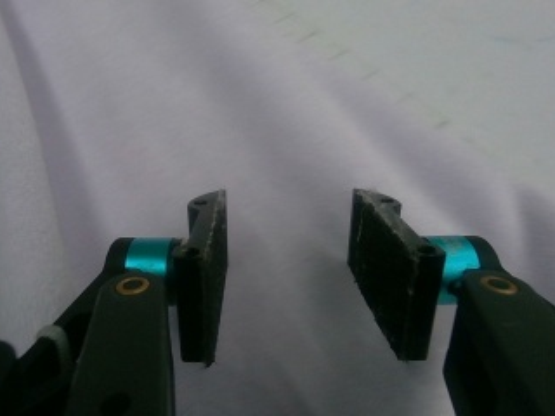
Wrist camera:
What's the distance from my viewpoint to pixel 545,356? Answer in centimetres. -> about 5.5 cm
Need depth of pixel 193,181 from the camera. Answer in centimetres. -> about 14.3 cm
Depth of pixel 97,188 from the viewer? Answer in centimetres. -> about 14.0 cm
Checking: how far is pixel 342,170 from my camera right now? Answer in centimetres. -> about 14.7 cm
